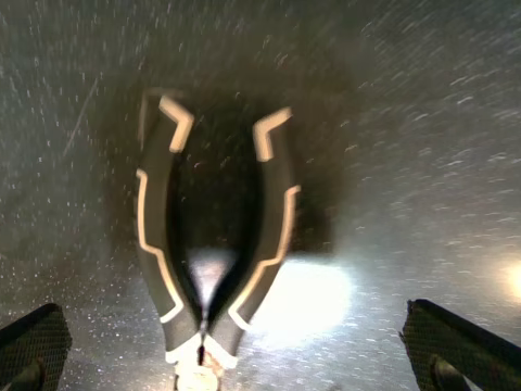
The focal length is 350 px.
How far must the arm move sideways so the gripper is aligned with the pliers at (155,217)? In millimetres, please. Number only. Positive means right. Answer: -28
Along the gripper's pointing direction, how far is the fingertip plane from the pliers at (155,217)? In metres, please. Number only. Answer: 0.036
